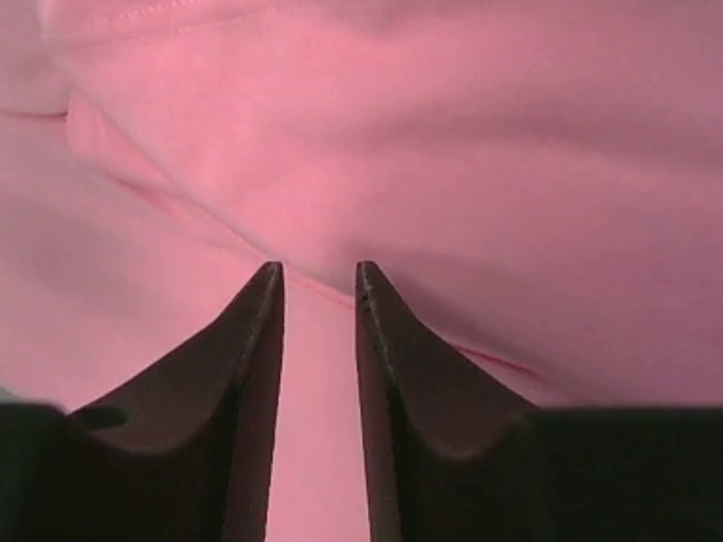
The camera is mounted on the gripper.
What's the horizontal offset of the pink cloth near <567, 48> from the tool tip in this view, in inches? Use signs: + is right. 1.8
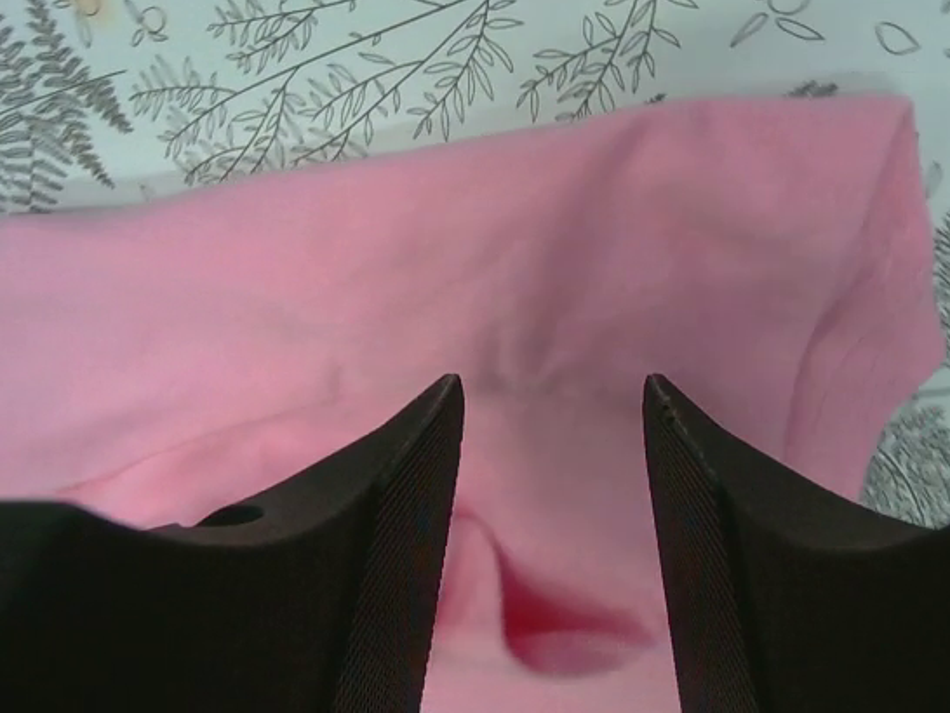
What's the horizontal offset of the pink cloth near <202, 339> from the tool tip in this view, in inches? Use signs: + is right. -4.0
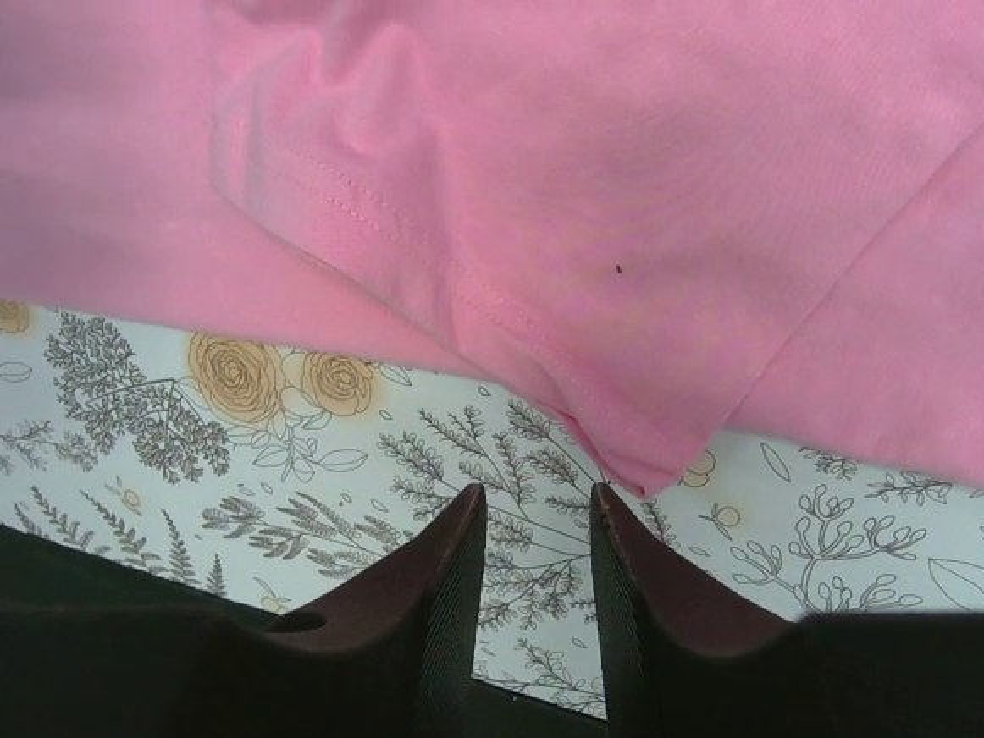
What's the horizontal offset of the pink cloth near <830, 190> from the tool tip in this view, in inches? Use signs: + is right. 2.7
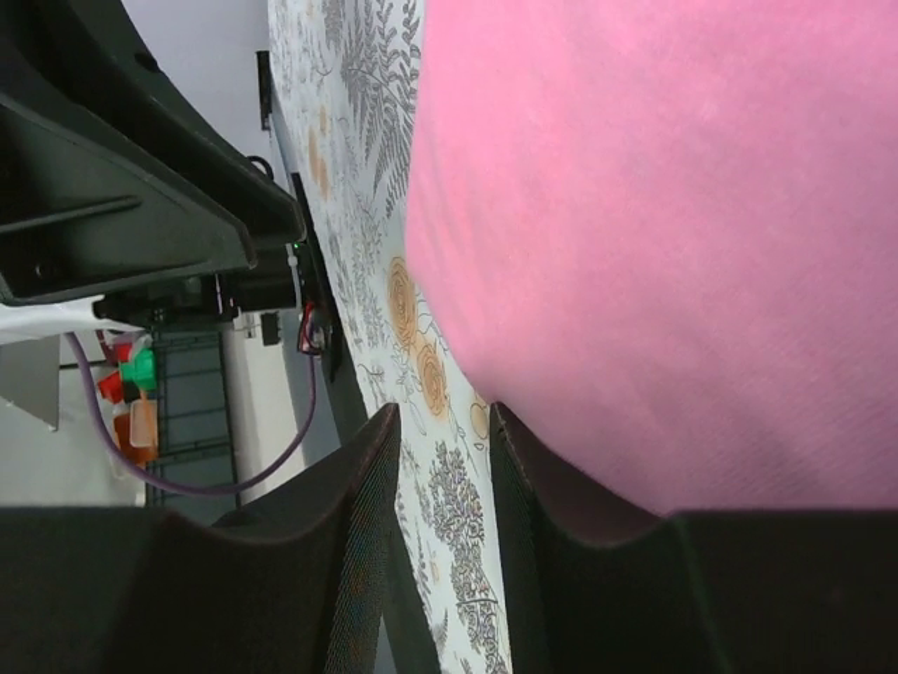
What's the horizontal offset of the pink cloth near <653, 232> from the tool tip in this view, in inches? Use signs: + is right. 1.1
